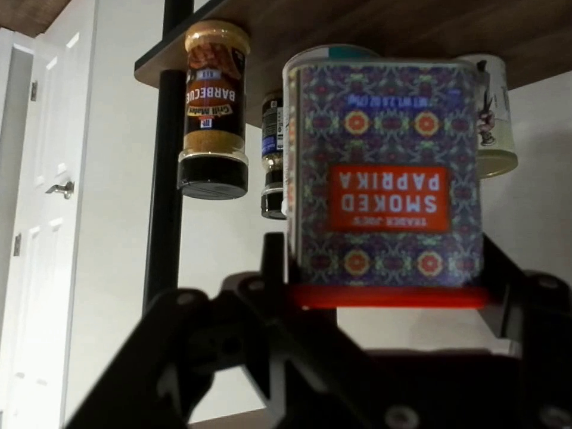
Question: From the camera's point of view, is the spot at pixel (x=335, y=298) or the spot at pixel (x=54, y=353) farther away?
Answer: the spot at pixel (x=54, y=353)

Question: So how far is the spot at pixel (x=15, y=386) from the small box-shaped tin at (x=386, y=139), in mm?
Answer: about 2123 mm

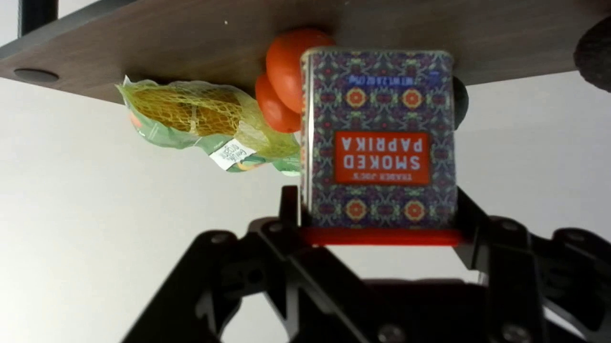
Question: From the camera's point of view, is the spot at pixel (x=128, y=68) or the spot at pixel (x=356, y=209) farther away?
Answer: the spot at pixel (x=128, y=68)

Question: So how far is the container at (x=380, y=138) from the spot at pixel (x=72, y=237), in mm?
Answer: about 1029 mm

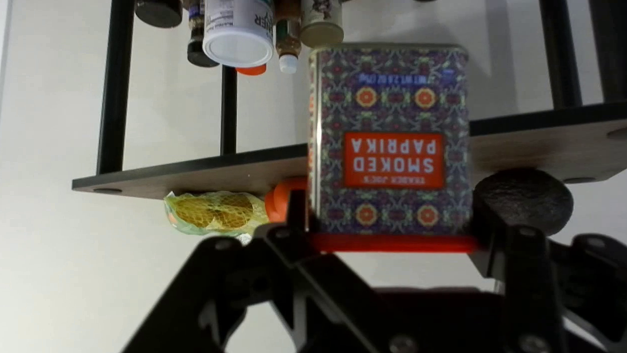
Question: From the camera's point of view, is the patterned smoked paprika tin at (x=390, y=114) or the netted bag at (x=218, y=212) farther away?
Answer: the netted bag

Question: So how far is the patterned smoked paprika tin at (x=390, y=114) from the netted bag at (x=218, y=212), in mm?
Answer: about 398 mm

